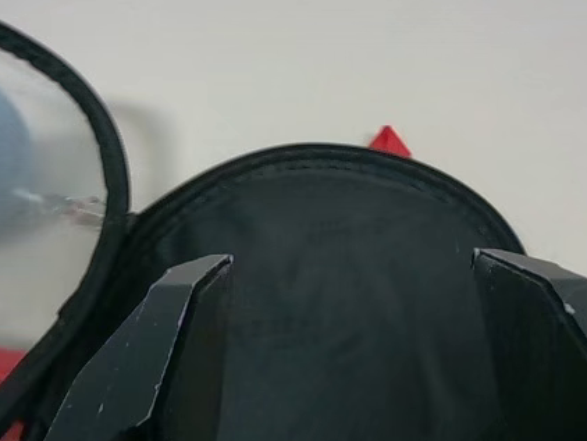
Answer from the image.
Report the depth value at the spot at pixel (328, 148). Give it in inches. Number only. 8.6
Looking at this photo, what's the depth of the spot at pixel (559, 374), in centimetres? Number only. 7.2
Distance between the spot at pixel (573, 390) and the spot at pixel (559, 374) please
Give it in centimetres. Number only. 0.3
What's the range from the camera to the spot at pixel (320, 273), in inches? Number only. 7.4
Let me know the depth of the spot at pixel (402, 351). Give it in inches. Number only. 6.5
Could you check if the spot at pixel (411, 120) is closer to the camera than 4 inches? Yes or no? No.
